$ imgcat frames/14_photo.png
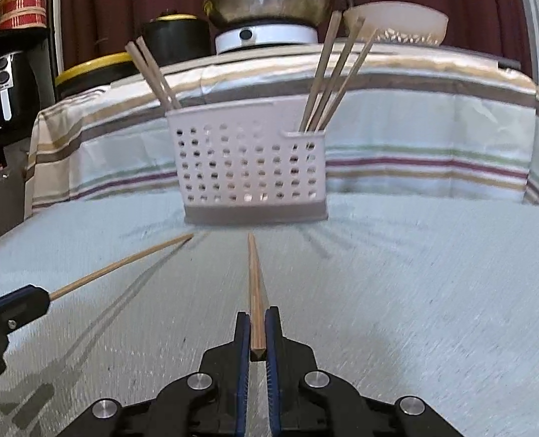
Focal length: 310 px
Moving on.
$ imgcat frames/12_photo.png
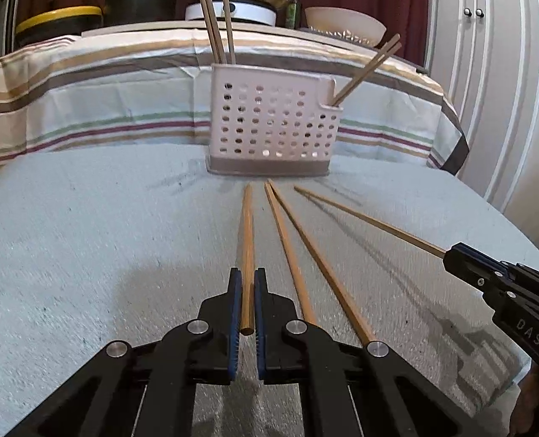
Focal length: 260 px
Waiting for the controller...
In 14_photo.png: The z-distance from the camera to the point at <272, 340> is 94 mm.
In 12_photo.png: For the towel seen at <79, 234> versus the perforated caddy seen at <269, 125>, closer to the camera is the towel.
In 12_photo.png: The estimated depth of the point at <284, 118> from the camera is 324 mm.
